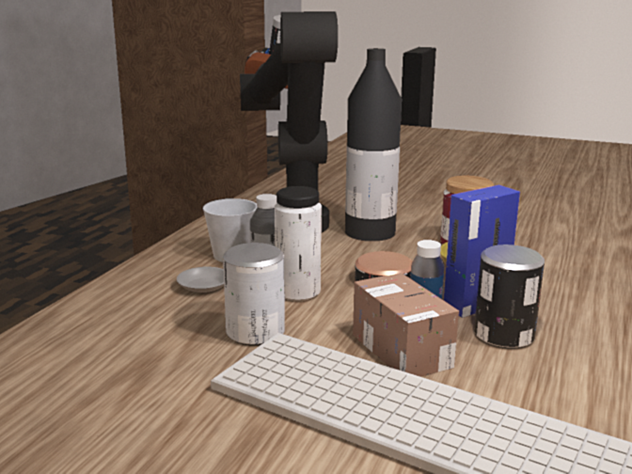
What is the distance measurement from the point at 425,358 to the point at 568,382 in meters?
0.16

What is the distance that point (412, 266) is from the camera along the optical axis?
0.96 metres

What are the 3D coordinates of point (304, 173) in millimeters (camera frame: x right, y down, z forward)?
(-20, -107, 1232)

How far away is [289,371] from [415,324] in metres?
0.15

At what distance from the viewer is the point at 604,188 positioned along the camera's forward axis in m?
1.53

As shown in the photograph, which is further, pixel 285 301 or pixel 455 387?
pixel 285 301

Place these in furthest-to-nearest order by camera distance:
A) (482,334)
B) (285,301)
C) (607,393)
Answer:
(285,301) → (482,334) → (607,393)

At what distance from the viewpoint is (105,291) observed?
103.8cm

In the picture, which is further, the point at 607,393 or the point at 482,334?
the point at 482,334

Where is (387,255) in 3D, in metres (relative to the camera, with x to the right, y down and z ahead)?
(0.105, 0.027, 1.080)

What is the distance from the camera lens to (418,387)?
0.78m

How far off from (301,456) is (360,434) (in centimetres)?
6.1

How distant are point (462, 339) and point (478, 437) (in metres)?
0.23

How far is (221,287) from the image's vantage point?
1.03 metres

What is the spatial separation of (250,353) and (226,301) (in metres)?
0.08

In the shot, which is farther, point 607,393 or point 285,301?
point 285,301

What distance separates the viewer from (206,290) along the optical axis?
1.02 meters

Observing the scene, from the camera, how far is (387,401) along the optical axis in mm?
752

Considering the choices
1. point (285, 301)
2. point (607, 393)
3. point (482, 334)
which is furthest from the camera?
point (285, 301)

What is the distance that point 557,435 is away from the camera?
70.0cm

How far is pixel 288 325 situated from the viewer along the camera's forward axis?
3.092ft

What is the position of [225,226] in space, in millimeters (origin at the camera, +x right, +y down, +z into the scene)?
(-139, -16, 1109)

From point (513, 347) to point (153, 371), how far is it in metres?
0.43
